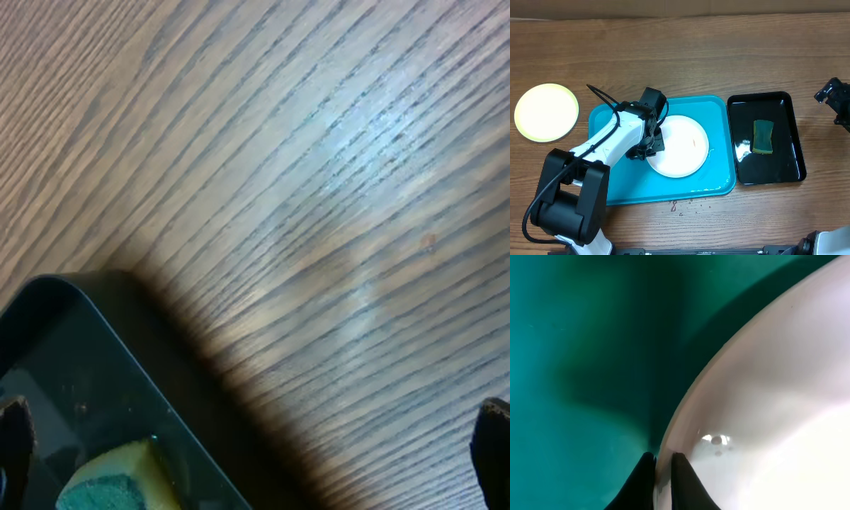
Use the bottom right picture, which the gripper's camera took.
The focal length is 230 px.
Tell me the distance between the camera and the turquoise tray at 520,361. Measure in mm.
83 mm

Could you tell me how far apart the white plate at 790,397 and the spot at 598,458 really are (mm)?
87 mm

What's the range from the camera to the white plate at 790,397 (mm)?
96 mm

